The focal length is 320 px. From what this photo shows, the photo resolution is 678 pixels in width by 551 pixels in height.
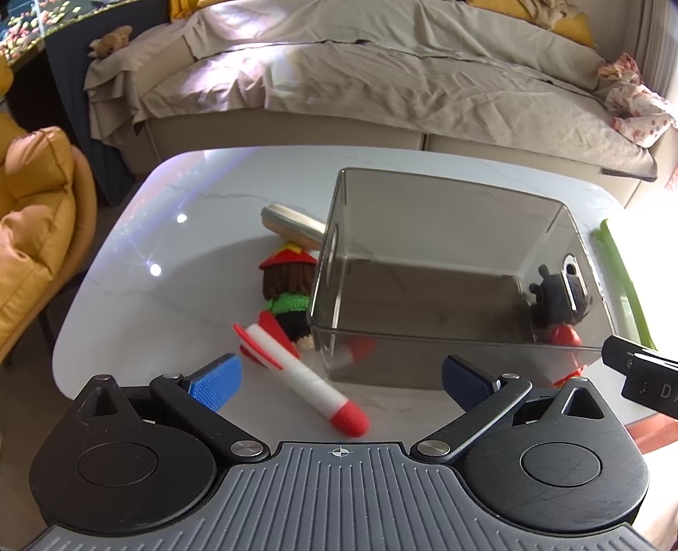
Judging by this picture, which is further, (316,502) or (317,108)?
(317,108)

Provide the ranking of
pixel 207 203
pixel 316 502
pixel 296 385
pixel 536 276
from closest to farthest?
pixel 316 502, pixel 296 385, pixel 536 276, pixel 207 203

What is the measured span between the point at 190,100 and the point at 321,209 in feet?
2.685

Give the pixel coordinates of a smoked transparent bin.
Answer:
(457, 271)

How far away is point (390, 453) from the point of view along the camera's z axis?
0.062m

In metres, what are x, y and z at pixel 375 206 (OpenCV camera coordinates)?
(0.046, -0.093, 0.382)

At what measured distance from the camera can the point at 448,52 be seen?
1.094 m

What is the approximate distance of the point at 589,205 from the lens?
54.7 centimetres

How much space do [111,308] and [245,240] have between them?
24.6cm

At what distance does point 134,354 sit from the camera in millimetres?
359

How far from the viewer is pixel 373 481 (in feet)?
0.174

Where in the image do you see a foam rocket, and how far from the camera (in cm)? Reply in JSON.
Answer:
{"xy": [302, 376], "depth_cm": 32.6}

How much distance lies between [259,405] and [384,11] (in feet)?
5.163

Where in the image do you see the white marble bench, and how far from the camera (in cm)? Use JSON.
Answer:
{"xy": [140, 271], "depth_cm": 44.7}

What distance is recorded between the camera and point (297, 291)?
36.5 cm

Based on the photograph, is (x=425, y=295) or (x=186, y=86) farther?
(x=186, y=86)

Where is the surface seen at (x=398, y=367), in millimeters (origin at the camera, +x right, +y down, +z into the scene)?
(57, 82, 290)

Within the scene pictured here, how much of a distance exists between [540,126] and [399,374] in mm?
1040

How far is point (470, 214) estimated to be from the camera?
0.369m

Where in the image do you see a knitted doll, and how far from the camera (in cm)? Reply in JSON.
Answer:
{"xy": [287, 292], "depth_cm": 36.6}

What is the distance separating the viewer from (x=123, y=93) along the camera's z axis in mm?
830
